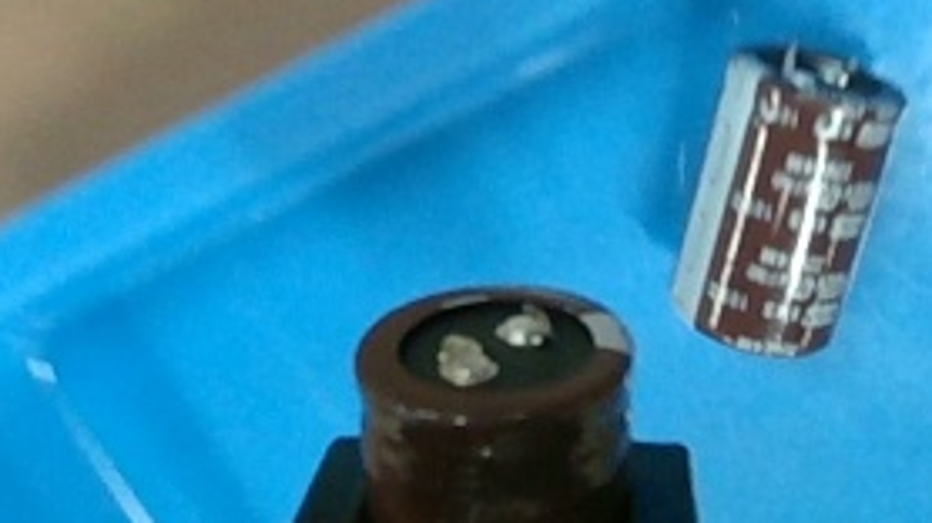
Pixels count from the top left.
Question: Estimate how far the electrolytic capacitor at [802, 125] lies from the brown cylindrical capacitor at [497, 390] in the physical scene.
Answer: Around 8.6 centimeters.

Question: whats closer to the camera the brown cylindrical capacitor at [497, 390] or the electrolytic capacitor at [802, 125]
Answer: The brown cylindrical capacitor.

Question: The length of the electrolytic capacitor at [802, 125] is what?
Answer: Around 5.1 centimeters.

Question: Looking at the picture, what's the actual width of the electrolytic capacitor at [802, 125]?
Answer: Around 2.7 centimeters.

